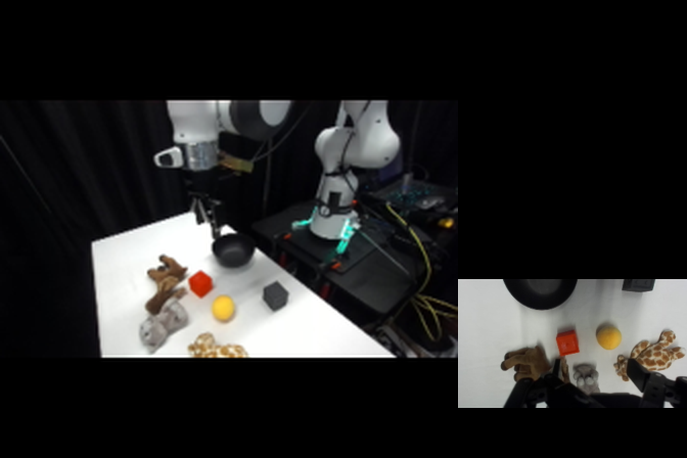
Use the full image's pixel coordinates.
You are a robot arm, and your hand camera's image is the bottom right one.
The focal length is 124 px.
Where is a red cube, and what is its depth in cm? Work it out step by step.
Location: (567, 341)
Edges: (557, 345), (577, 340)
Size in the image = √((577 - 557)² + (345 - 340)²) = 21 px
Physical size ≈ 5.7 cm
Depth = focal length · physical size / size in the image = 124 · 5.7 / 21 = 33.7 cm
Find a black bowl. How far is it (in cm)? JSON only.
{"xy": [540, 292], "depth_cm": 35.2}
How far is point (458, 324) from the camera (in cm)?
37.7
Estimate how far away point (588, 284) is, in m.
0.35
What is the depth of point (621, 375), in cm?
41.6
